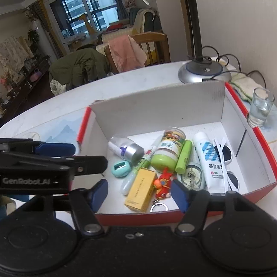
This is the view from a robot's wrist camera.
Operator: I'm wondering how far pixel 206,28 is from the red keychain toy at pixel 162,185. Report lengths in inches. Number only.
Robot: 34.6
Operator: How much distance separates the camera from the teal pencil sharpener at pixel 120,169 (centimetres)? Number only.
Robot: 29.9
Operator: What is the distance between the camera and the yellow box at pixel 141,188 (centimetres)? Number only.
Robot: 24.8
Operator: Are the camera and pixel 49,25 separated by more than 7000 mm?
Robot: no
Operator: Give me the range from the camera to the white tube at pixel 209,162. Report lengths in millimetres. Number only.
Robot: 243
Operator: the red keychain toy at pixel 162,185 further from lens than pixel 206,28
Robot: no
